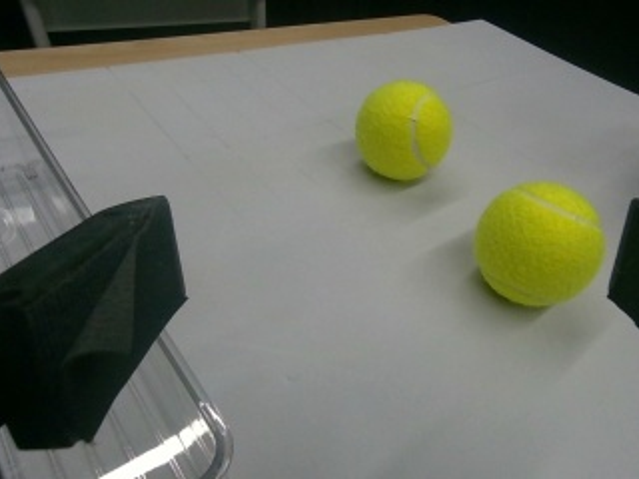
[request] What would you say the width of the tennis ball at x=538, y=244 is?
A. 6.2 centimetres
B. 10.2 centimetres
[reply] A. 6.2 centimetres
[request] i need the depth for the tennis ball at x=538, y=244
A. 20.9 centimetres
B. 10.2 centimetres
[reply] A. 20.9 centimetres
